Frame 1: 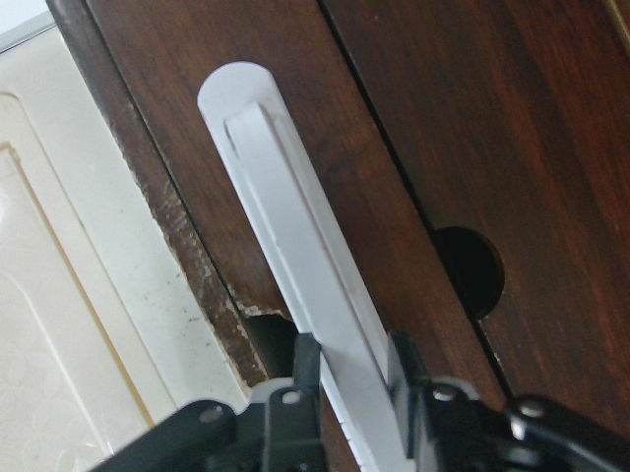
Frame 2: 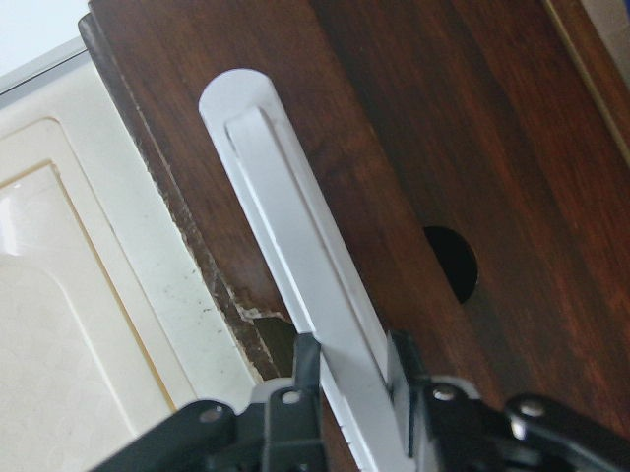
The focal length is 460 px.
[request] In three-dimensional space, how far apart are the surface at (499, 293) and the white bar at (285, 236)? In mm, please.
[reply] Roughly 105 millimeters.
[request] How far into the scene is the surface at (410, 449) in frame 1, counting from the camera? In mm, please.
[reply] 119 millimeters.
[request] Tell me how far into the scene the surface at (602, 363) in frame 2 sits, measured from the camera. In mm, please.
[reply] 201 millimeters, roughly.
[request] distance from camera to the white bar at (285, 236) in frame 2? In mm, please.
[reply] Looks like 153 millimeters.
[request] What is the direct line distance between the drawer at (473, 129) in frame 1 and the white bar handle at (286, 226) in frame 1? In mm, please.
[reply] Approximately 83 millimeters.
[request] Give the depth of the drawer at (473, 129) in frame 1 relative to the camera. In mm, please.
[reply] 174 millimeters.
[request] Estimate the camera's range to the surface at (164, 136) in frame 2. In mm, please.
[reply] Somewhere near 186 millimeters.
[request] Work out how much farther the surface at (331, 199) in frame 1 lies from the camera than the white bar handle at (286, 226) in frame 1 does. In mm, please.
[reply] The gap is 27 millimeters.
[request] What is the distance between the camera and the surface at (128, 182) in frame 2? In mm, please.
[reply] It's 212 millimeters away.
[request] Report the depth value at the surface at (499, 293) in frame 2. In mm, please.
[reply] Its depth is about 202 millimeters.
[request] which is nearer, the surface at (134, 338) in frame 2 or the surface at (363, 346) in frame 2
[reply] It's the surface at (363, 346) in frame 2.
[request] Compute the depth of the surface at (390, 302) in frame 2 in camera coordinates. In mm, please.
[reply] About 185 millimeters from the camera.
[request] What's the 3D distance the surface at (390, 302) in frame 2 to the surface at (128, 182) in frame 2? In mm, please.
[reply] It comes to 130 millimeters.
